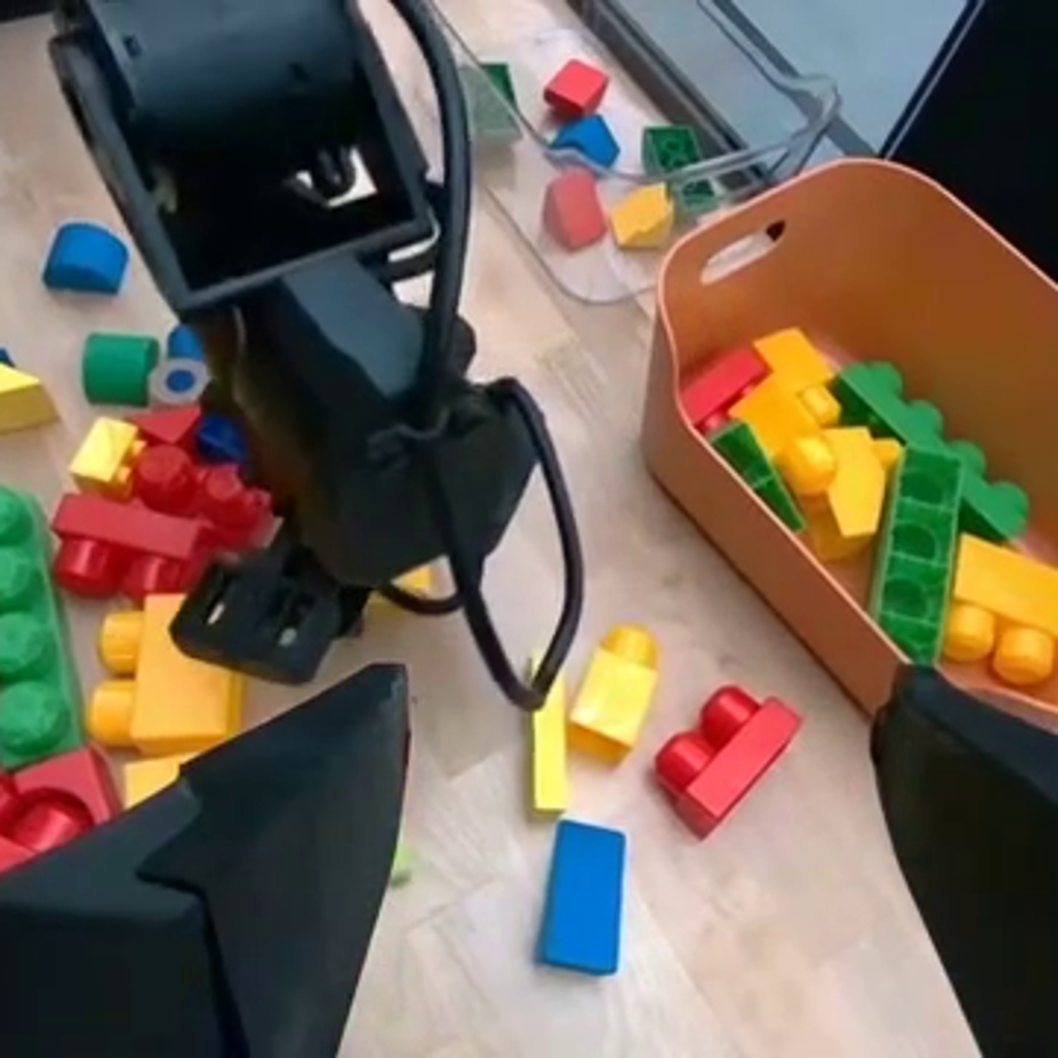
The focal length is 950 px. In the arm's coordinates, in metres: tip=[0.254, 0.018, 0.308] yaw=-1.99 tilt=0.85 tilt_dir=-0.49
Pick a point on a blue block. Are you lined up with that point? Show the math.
Blue block: pixel (577, 941)
Spot straight below the gripper: (514, 940)
Offset right in the picture: about 0.024 m
Offset up in the picture: about -0.001 m
Picture right, in the arm's axes = (cos(yaw), sin(yaw)) = (cos(-1.99), sin(-1.99)) = (-0.407, -0.913)
Picture up, in the arm's axes = (-sin(yaw), cos(yaw)) = (0.913, -0.407)
Move = offset right * picture right + offset up * picture up = 0.024 * (-0.407, -0.913) + (-0.001) * (0.913, -0.407) = (-0.011, -0.022) m
New position = tip + move = (0.254, 0.018) + (-0.011, -0.022) = (0.243, -0.004) m
Distance to move = sqrt((-0.011)^2 + (-0.022)^2) = 0.025 m
Lined up (within 0.02 m)? 0.025 >= 0.02, so no
